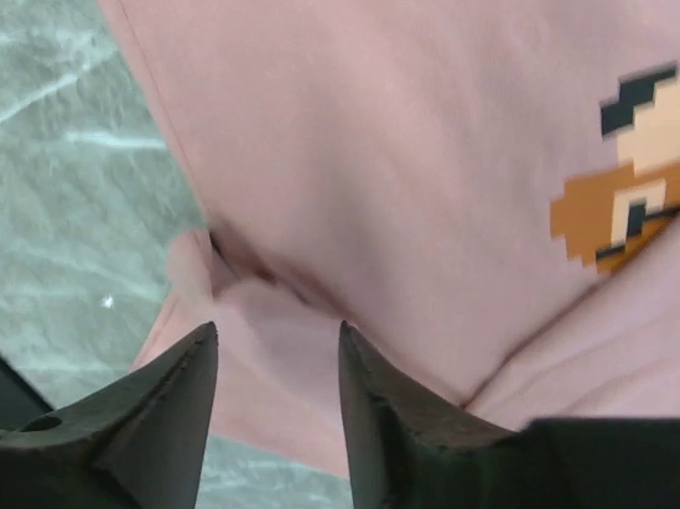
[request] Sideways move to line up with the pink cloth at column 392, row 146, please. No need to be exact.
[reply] 4 centimetres right
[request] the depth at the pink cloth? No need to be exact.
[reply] approx. 19 centimetres
